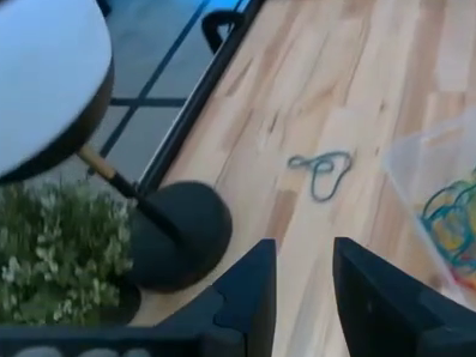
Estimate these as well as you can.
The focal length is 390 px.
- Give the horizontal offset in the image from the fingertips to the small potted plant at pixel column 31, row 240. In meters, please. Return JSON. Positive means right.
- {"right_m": -0.217}
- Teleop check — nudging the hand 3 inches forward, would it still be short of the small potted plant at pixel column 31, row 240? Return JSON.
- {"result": true}
